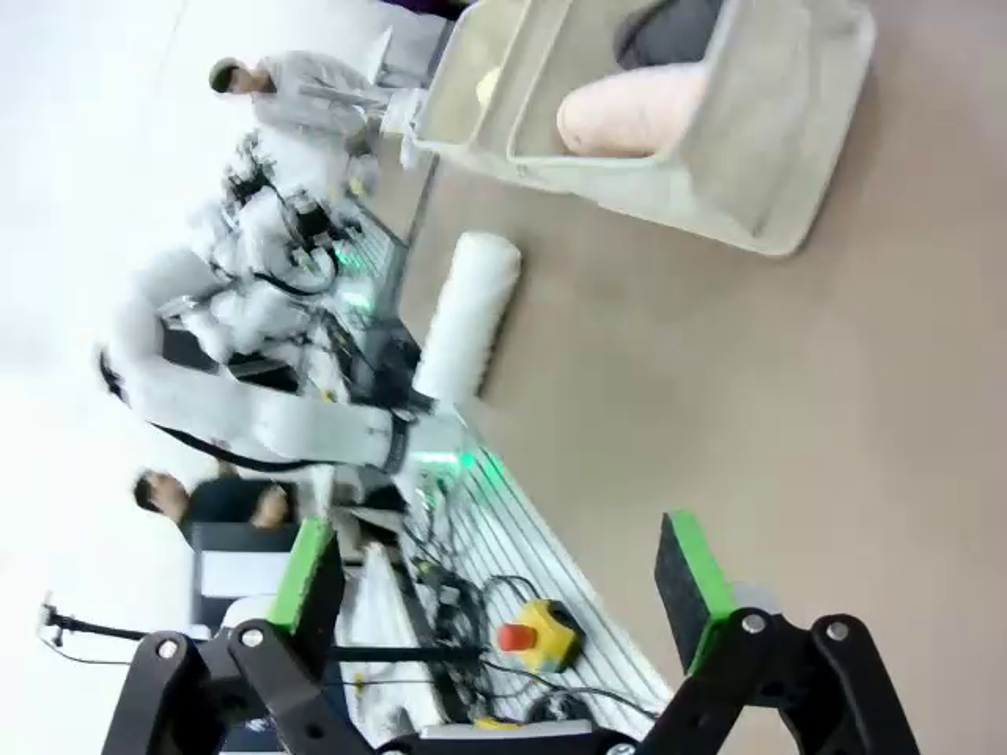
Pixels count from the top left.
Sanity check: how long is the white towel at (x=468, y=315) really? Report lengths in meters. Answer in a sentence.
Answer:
The estimated length of the white towel at (x=468, y=315) is 0.219 m.
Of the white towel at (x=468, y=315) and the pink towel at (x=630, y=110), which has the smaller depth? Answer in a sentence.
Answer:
For the white towel at (x=468, y=315) versus the pink towel at (x=630, y=110), closer to the camera is the pink towel.
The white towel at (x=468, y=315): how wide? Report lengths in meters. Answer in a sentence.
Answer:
Side to side, the width of the white towel at (x=468, y=315) is about 0.078 m.
